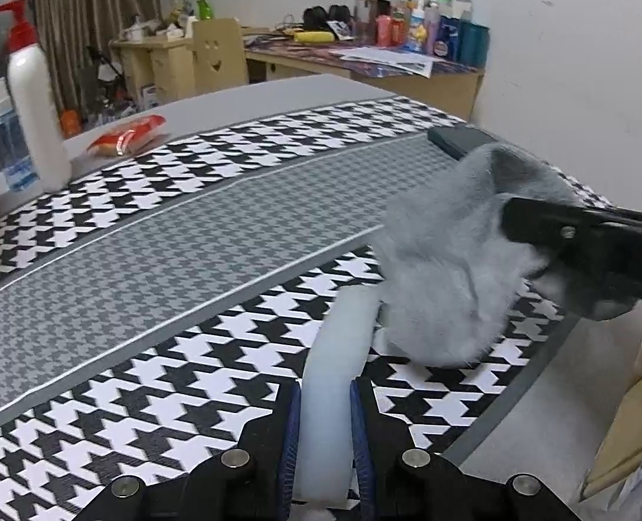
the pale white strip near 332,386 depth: 0.124 m
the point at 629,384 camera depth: 0.142 m
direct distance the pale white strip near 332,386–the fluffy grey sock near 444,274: 0.067 m
